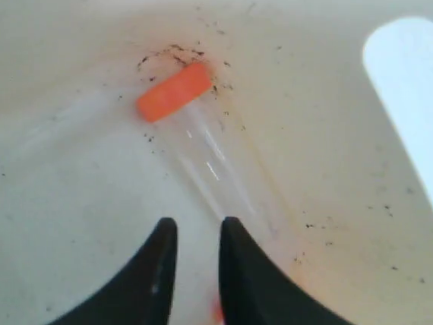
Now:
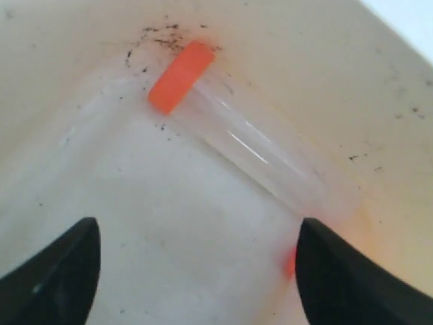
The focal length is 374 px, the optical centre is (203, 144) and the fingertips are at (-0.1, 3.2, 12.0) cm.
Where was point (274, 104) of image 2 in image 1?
[257, 154]
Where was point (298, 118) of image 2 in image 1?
[274, 174]
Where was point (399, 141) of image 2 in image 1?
[361, 228]
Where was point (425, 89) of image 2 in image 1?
[404, 195]
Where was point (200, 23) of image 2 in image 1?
[225, 60]
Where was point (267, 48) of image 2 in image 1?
[276, 105]
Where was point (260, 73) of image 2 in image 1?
[258, 123]
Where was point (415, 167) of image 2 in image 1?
[364, 254]
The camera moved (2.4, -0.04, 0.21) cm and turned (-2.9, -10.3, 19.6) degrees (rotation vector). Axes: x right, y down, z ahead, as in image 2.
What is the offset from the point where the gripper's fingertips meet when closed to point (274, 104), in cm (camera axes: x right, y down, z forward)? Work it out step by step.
Same point in image 1: (257, 154)
Lens distortion: small
Corrected for the turn = (257, 154) rotated by (2.9, 10.3, -19.6) degrees = (324, 104)
Parallax in x = 324 - 274 = 50 px
Pixels from centre = 324 - 203 = 121 px
Depth = (focal length * move right - pixels from centre * move ahead) / parallax = (374 * 2.4 - 121 * 0.21) / 50 = (897.6 - 25.41) / 50 = 872.19 / 50 = 17.4 cm
Right of the camera = (x - centre x) * depth / focal length = (274 - 203) * 17.4 / 374 = 3.3 cm
Down from the camera = (y - centre y) * depth / focal length = (104 - 144) * 17.4 / 374 = -1.9 cm
Offset = (right, down, depth) - fingertips = (3.3, -1.9, 17.4) - (-0.1, 3.2, 12.0) = (3.4, -5.1, 5.4) cm
Would the fingertips close on that exact spot? no
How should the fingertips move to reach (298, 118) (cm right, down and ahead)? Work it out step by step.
Same point in image 1: (274, 174)
Lens distortion: small
Corrected for the turn = (274, 174) rotated by (2.9, 10.3, -19.6) degrees = (349, 118)
Parallax in x = 349 - 298 = 51 px
Pixels from centre = 349 - 203 = 146 px
Depth = (focal length * move right - pixels from centre * move ahead) / parallax = (374 * 2.4 - 146 * 0.21) / 51 = (897.6 - 30.66) / 51 = 866.94 / 51 = 17.0 cm
Right of the camera = (x - centre x) * depth / focal length = (298 - 203) * 17.0 / 374 = 4.3 cm
Down from the camera = (y - centre y) * depth / focal length = (118 - 144) * 17.0 / 374 = -1.2 cm
Offset = (right, down, depth) - fingertips = (4.3, -1.2, 17.0) - (-0.1, 3.2, 12.0) = (4.4, -4.4, 5.0) cm
Would the fingertips close on that exact spot? no
